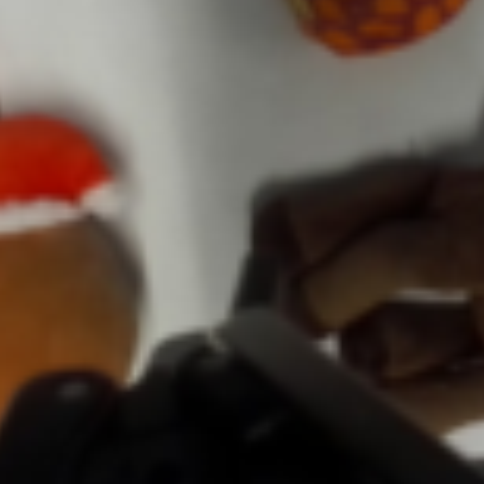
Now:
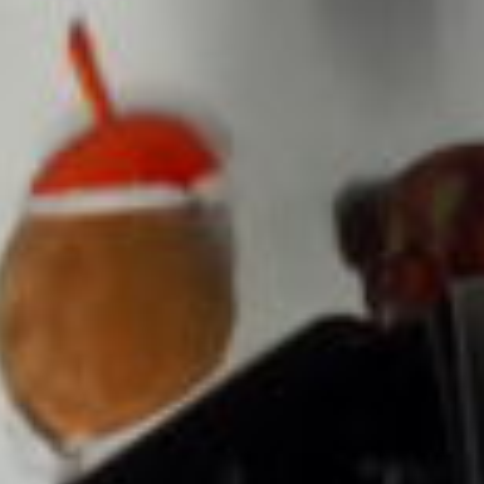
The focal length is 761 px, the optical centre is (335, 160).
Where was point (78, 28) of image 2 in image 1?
out of view
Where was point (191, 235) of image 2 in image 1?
[79, 255]
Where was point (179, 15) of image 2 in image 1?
[62, 2]
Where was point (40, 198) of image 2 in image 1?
out of view
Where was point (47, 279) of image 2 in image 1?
out of view
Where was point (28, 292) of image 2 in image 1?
out of view
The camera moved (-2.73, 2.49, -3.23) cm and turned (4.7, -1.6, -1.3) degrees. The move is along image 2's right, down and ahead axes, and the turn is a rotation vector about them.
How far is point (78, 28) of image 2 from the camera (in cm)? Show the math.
In image 1: out of view, so can't triangulate
Depth ≈ 33.1 cm
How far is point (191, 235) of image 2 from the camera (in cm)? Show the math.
In image 1: (79, 255)
Lens distortion: small
With the camera's turn undone = (79, 255) rotated by (-4.7, 1.6, 1.3) degrees = (96, 312)
Shift in x = 96 − 191 = -95 px
Pixels from centre = 96 − 335 = -239 px
Depth = (focal length × move right − pixels from centre × move ahead) / shift = (761 × (-2.73) − (-239) × (-3.23)) / (-95) = (-2077.53 − 771.97) / (-95) = -2849.5 / (-95) = 30.0 cm
